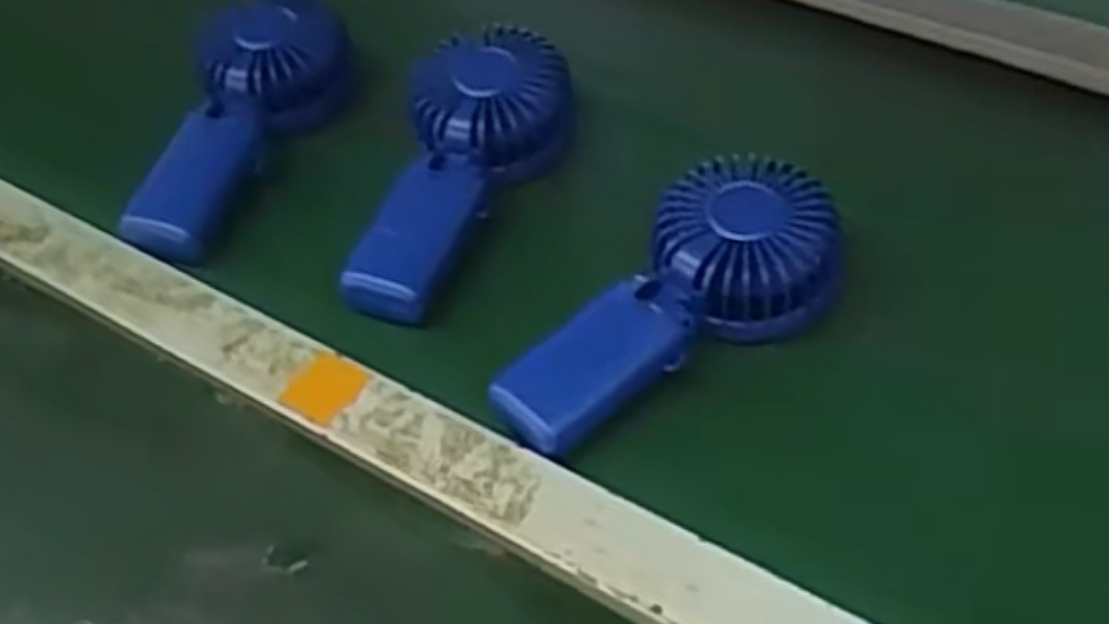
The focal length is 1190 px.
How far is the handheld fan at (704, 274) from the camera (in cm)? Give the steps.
Opposite edges: (487, 392), (834, 201)
Real size: about 17.7 cm
Size in pixels = sqrt((834 - 487)^2 + (392 - 201)^2) = 396 px
Distance = focal length * real size / size in pixels = 1190 * 17.7 / 396 = 53.2 cm
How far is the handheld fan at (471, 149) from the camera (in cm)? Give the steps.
Opposite edges: (515, 26), (409, 324)
Real size: about 16.1 cm
Size in pixels = sqrt((515 - 409)^2 + (324 - 26)^2) = 316 px
Distance = focal length * real size / size in pixels = 1190 * 16.1 / 316 = 60.6 cm
